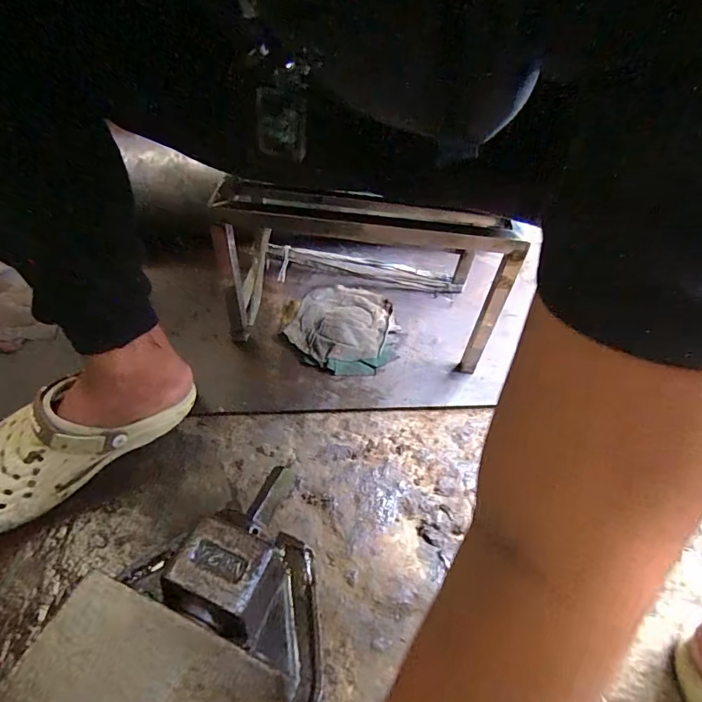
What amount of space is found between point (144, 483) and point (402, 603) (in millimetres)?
308

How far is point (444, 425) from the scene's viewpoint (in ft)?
1.954

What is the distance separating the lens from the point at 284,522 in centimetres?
49.3

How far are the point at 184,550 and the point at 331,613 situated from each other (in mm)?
175

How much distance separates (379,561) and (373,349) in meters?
0.288

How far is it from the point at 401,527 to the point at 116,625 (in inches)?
11.23

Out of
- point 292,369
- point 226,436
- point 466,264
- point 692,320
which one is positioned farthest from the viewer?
point 466,264

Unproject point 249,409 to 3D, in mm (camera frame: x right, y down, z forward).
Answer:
(-131, 75, 586)

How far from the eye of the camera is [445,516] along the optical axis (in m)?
0.510

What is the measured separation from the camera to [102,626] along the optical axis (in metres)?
0.318

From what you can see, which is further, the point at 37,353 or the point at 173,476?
the point at 37,353

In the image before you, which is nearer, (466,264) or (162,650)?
(162,650)

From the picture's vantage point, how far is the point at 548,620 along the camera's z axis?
0.518ft

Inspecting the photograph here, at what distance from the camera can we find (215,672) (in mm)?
304

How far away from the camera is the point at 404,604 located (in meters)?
0.447

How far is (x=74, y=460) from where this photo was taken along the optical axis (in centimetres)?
45.8

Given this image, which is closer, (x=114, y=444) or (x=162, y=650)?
(x=162, y=650)

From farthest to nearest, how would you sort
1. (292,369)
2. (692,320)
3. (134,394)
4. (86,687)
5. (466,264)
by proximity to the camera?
(466,264)
(292,369)
(134,394)
(86,687)
(692,320)

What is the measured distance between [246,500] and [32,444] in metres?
0.228

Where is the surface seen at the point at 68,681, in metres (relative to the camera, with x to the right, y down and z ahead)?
(-0.185, 0.216, 0.295)

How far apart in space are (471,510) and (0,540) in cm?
50.2

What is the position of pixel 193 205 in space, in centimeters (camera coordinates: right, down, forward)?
(-25.3, -23.3, 72.5)

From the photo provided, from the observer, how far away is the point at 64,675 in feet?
0.976
